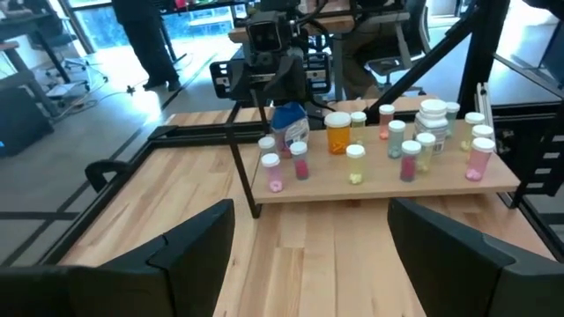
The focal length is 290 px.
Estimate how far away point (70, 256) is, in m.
0.470
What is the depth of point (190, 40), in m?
4.154
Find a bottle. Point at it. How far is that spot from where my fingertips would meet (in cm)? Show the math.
Where the fingertips would meet: pixel (311, 211), depth ~ 11.0 cm
Bottle: pixel (397, 127), depth ~ 45.8 cm
Forward = object depth - fingertip depth = 45.8 - 11.0 = 34.8 cm
Right of the fingertips ~ 17.0 cm
Down from the fingertips ~ -7.4 cm
Total distance = sqrt(forward**2 + right**2 + down**2) = sqrt(34.8**2 + 17.0**2 + (-7.4)**2) = 39.4 cm
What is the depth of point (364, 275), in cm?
37.5
